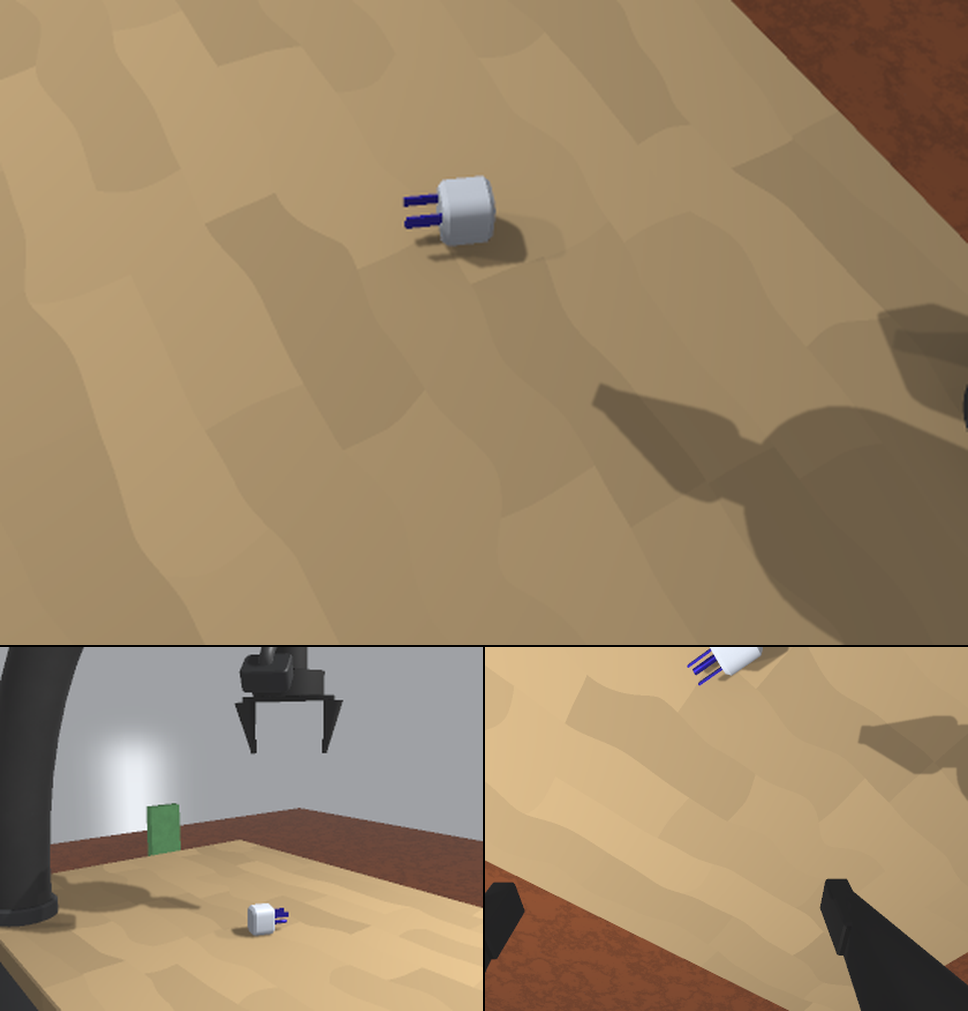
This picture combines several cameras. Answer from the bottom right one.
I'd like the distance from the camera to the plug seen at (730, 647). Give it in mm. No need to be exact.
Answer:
Around 224 mm.
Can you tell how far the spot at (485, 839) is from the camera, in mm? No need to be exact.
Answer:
Around 331 mm.
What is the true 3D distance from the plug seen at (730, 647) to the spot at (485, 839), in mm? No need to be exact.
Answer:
Around 272 mm.
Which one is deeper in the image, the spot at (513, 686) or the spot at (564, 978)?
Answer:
The spot at (564, 978).
